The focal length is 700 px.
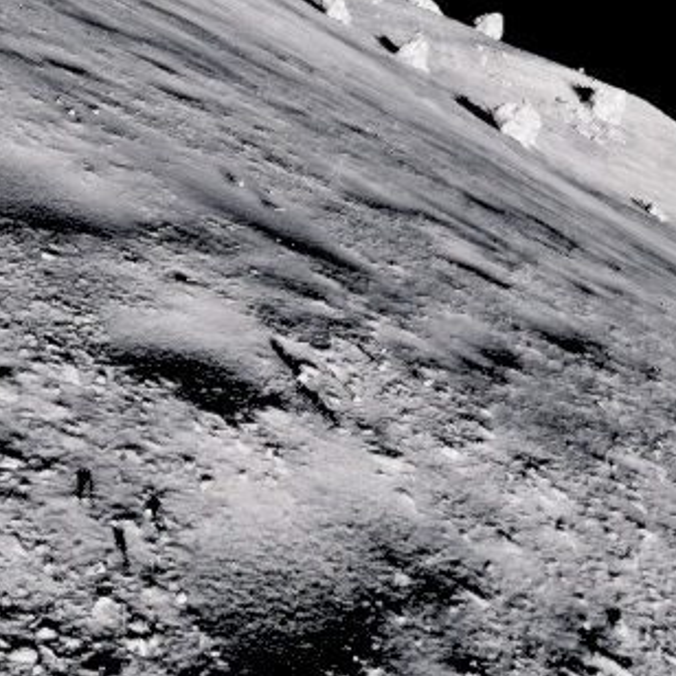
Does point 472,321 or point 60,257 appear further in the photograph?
point 472,321

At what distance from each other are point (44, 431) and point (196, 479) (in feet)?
1.57

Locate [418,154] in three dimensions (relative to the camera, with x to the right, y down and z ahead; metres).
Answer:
(1.25, -3.00, 11.36)

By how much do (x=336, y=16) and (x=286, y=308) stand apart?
185 ft

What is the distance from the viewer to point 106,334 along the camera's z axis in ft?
8.34

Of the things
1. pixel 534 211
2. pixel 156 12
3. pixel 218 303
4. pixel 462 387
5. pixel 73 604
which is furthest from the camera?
pixel 534 211

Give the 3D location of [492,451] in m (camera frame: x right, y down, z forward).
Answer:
(0.64, 0.46, 3.20)

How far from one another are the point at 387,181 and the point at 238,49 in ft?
18.2

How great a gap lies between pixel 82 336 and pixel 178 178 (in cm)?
211

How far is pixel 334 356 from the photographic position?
324 centimetres

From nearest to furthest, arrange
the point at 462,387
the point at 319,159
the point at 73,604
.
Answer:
1. the point at 73,604
2. the point at 462,387
3. the point at 319,159

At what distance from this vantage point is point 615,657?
246cm

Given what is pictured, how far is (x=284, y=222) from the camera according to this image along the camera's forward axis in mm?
4620

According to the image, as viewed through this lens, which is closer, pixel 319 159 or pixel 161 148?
pixel 161 148

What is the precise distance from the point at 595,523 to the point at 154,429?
1.87 metres

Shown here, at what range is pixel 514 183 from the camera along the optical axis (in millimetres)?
15829

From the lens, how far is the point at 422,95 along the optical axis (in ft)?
94.3

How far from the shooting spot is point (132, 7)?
991 cm

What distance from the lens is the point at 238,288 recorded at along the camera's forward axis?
3.36 m

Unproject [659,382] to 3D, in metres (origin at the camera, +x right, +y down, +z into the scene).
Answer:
(2.42, 0.30, 5.88)

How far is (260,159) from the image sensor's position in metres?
5.94

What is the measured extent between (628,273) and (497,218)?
3.31 m

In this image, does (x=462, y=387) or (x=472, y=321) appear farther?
(x=472, y=321)
